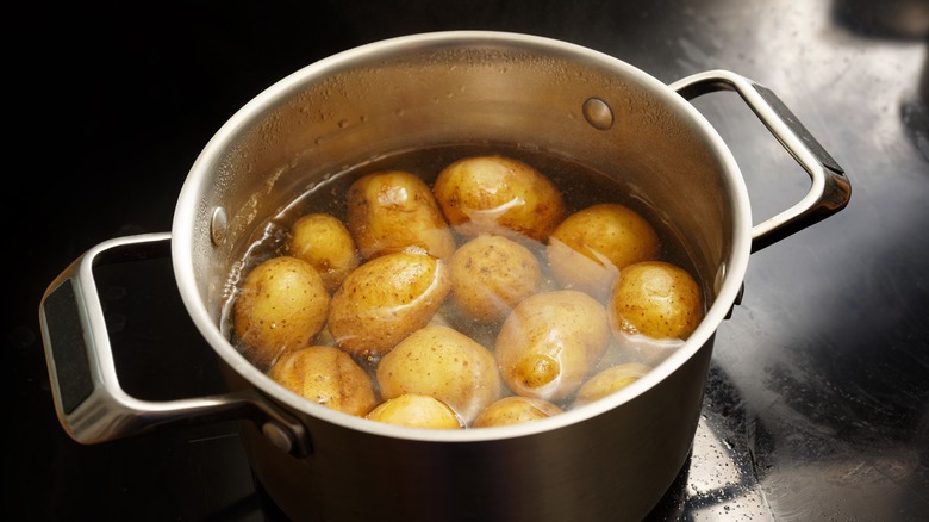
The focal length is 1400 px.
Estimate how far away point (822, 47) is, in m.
0.787
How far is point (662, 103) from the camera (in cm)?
57.3
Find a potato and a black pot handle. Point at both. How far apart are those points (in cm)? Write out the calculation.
Potato: pixel (498, 198), depth ~ 61.9 cm
Black pot handle: pixel (97, 366), depth ~ 48.3 cm
Difference in the image plane ~ 15.5 cm
Depth difference = 61.9 - 48.3 = 13.6 cm
Straight-line distance = sqrt(difference in the image plane**2 + depth difference**2) = sqrt(15.5**2 + 13.6**2) = 20.6 cm
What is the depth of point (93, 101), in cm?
75.4
